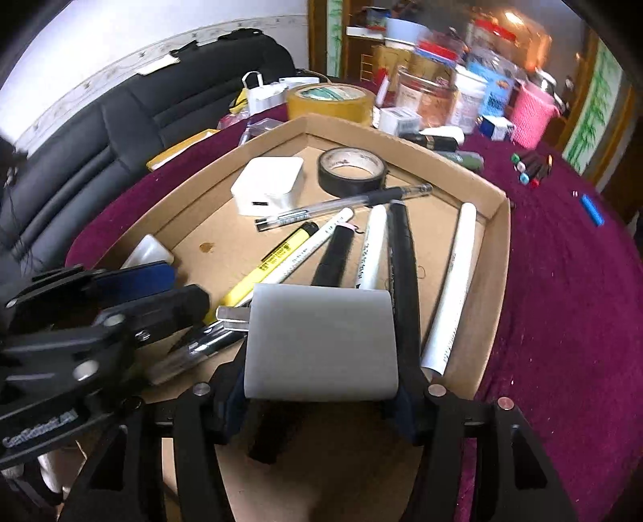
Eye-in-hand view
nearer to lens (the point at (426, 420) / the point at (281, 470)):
the point at (426, 420)
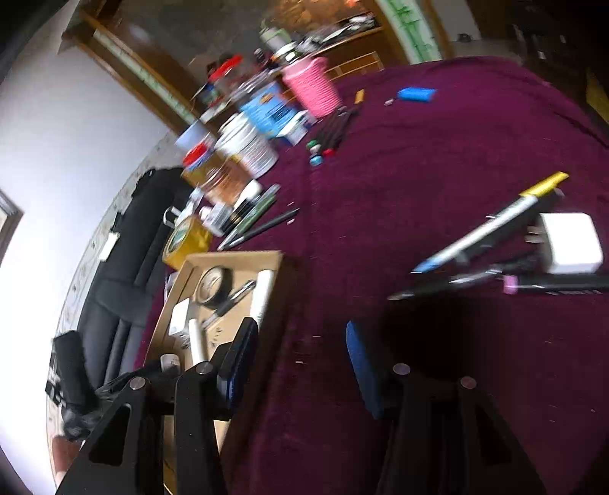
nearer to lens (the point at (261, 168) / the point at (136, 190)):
the point at (261, 168)
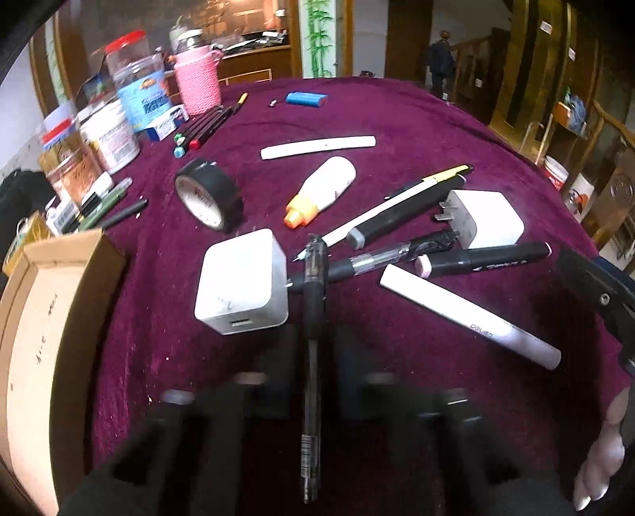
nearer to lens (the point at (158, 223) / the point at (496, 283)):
the point at (496, 283)
